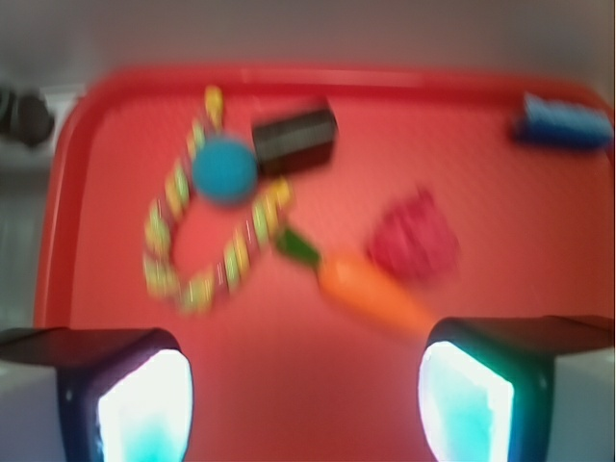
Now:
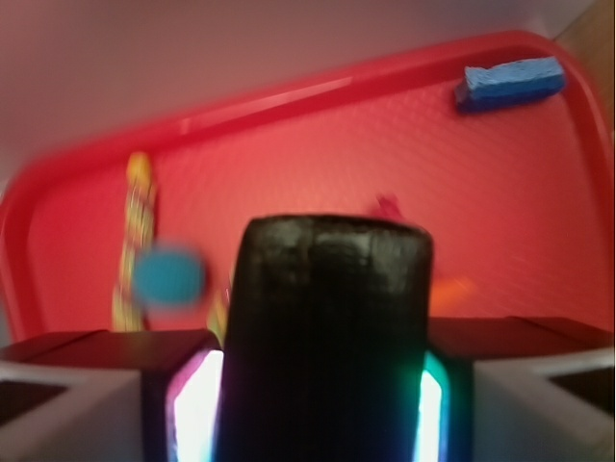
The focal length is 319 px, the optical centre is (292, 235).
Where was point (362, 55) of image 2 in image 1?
[439, 65]
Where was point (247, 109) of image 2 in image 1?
[325, 78]
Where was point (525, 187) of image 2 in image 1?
[556, 227]
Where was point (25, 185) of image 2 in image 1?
[105, 86]
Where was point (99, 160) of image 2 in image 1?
[179, 84]
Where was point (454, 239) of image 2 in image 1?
[478, 252]
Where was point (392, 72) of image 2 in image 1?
[461, 87]
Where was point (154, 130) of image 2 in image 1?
[237, 73]
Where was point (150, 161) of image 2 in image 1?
[223, 97]
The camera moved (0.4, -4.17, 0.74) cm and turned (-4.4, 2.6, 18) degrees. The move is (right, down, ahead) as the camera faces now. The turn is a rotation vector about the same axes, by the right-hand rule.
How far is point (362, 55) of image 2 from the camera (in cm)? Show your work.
In image 1: (439, 65)
Lens distortion: too large to triangulate
Estimated depth ≈ 19.2 cm
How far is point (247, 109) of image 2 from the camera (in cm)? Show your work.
In image 1: (325, 78)
Lens distortion: small
Corrected for the turn = (325, 78) rotated by (4.4, -2.6, -18) degrees = (256, 46)
Shift in y = 46 - 109 = -63 px
Pixels from centre = 46 - 235 = -189 px
Depth = (focal length · move down - pixels from centre · move ahead) / shift = (319 · (-4.17) - (-189) · 0.74) / (-63) = (-1330.23 - (-139.86)) / (-63) = -1190.37 / (-63) = 18.9 cm
